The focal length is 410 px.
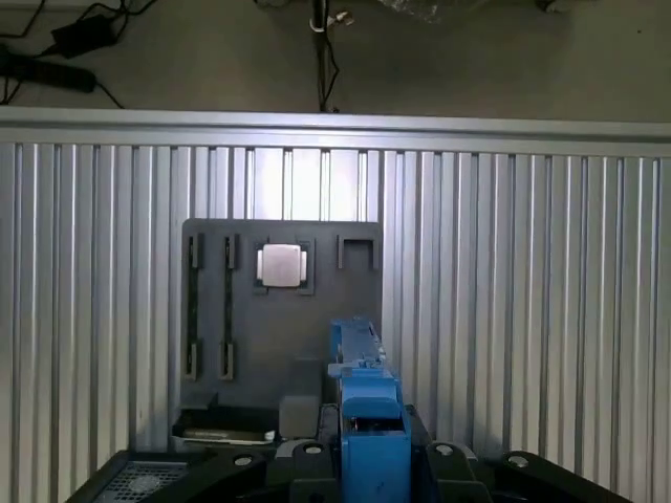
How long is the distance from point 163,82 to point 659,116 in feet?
5.146

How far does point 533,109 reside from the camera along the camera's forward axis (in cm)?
128.3

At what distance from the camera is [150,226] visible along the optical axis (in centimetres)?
42.5

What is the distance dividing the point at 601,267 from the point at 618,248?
28 mm

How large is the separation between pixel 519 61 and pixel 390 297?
1.203 metres

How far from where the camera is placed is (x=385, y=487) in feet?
0.331

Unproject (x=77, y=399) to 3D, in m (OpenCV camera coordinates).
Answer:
(-0.267, 0.149, 0.423)

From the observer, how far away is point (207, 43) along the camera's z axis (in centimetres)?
126.0

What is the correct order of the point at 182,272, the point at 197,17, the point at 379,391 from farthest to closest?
1. the point at 197,17
2. the point at 182,272
3. the point at 379,391

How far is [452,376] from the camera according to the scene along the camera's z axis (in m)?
0.436

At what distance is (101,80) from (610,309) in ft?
4.647

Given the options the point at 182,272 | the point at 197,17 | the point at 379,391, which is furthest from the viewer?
the point at 197,17

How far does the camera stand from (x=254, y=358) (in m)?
0.419

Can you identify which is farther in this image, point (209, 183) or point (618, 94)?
point (618, 94)

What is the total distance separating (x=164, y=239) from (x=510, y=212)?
14.34 inches

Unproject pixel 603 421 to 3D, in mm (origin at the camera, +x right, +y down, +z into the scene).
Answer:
(288, 177, 437)

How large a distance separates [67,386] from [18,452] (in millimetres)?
86

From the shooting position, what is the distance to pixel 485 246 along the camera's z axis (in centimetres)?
43.4

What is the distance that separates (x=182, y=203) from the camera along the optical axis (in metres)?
0.425

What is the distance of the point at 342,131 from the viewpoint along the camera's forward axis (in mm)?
437

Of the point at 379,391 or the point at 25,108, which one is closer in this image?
the point at 379,391

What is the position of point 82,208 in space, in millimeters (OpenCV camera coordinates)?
(-261, -50, 423)

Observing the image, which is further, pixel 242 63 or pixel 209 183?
pixel 242 63
